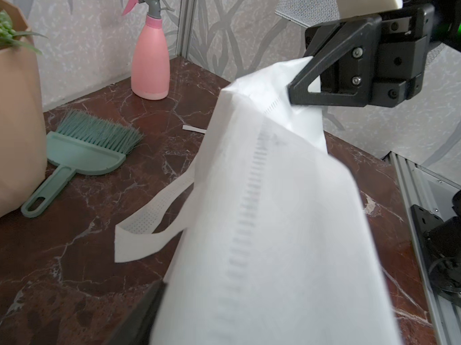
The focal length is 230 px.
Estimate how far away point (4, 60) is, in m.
0.181
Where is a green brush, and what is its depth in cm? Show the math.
Location: (91, 144)
Edges: (22, 212), (110, 122)
Size in pixels = √((110 − 22)² + (212 − 122)²) = 126 px
Real size ≈ 18.6 cm
Distance from the camera = focal length × real size ÷ size in pixels = 230 × 18.6 ÷ 126 = 34.0 cm
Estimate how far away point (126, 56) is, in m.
0.573
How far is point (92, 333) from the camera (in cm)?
22.2
